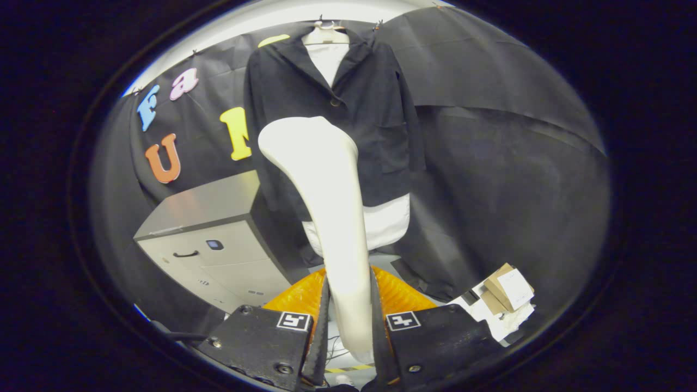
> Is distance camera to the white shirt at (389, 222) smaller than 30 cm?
nope
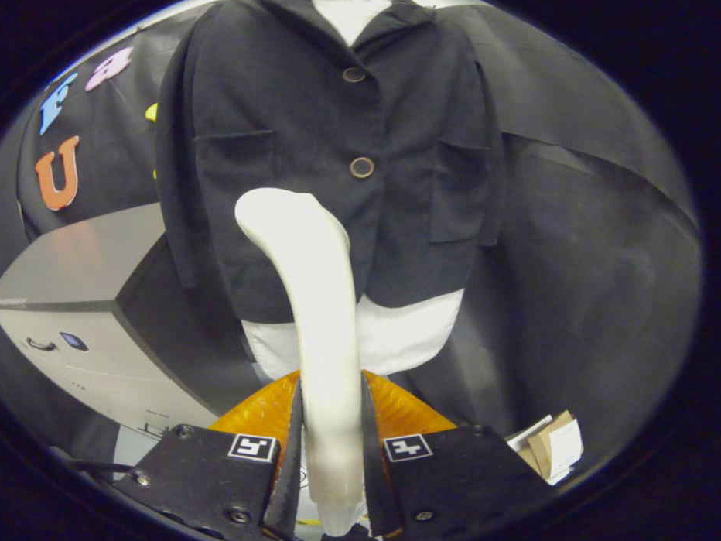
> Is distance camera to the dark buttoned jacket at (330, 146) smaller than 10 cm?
nope
